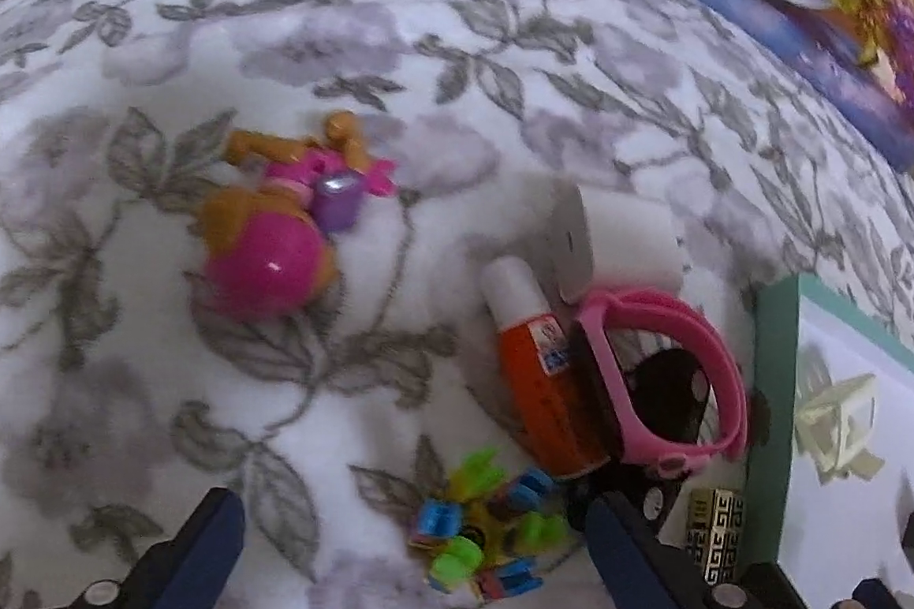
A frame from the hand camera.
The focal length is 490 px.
Prompt: What's the biggest dimension of the orange bottle?
Response: Approximately 75 millimetres.

Prompt: Quick check: width of the orange bottle?
Response: I'd put it at 22 millimetres.

Prompt: Tell me the distance from the camera to the pink watch.
Response: Depth: 139 millimetres.

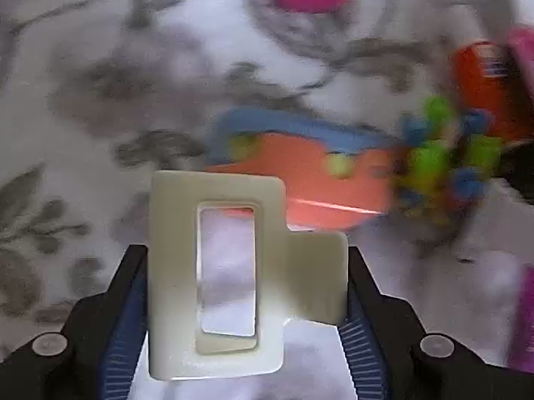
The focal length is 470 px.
Prompt: Quick check: width of the rectangular cream plastic clip?
Response: I'd put it at 46 millimetres.

Prompt: Tell me the distance from the camera to the blue-and-orange toy at (336, 169).
Response: Depth: 170 millimetres.

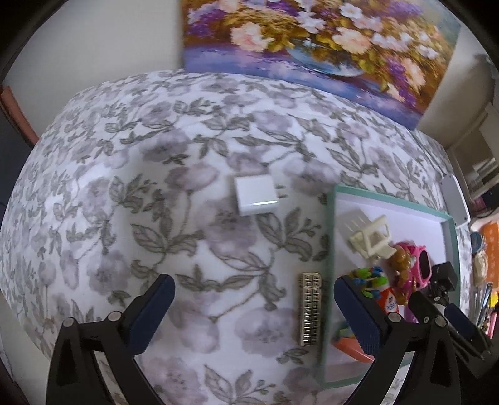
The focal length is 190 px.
Prompt: Quick check: width of the white charger block at (257, 196)?
Response: I'd put it at 42 millimetres.

Prompt: Tell me the distance from the camera to the white charger block at (257, 196).
Response: Depth: 201 millimetres.

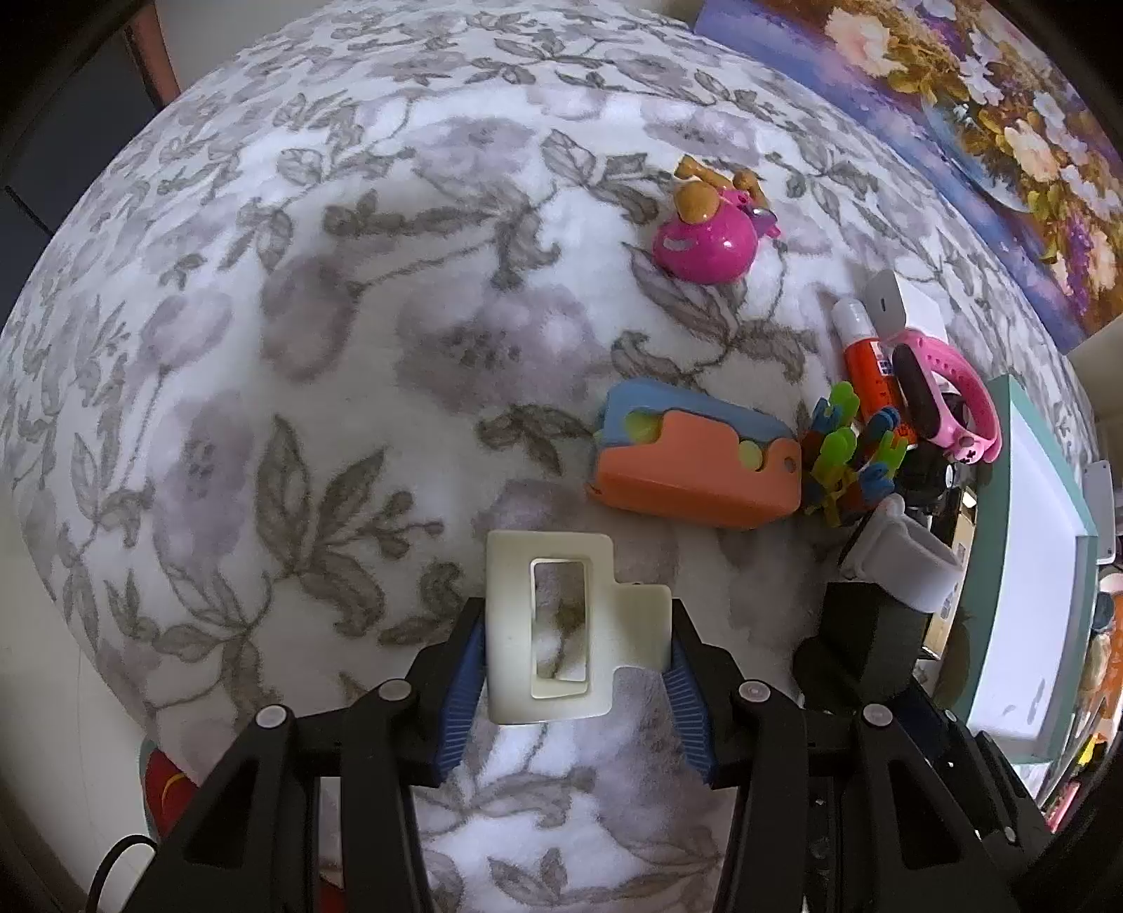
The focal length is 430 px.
Prompt: Tell me the distance from the camera to the blue-and-orange toy at (684, 454).
Response: Depth: 124 millimetres.

